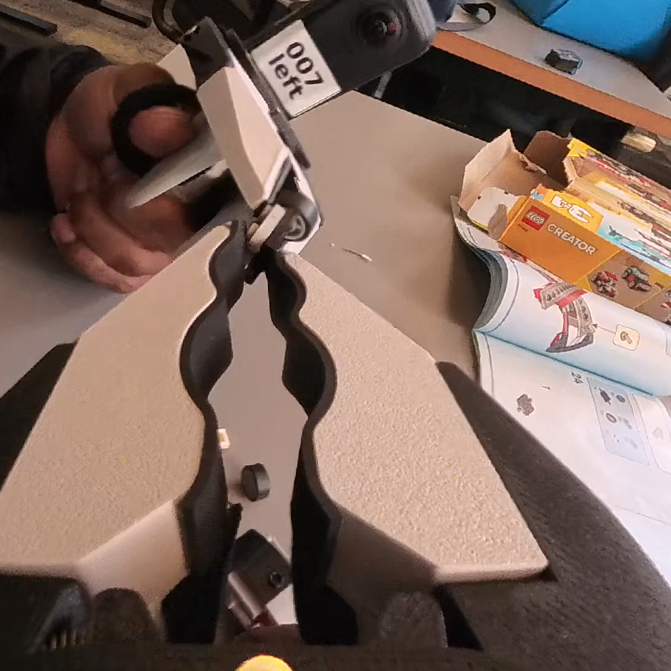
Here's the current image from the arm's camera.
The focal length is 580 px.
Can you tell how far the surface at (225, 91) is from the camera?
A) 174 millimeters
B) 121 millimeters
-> A
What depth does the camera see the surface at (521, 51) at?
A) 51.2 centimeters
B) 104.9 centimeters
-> B
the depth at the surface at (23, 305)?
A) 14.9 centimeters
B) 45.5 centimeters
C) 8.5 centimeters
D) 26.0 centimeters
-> D
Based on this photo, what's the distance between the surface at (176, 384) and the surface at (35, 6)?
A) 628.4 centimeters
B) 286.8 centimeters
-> B
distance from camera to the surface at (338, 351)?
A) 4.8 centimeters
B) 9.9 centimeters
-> B
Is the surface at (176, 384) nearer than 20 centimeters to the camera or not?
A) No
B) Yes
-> B
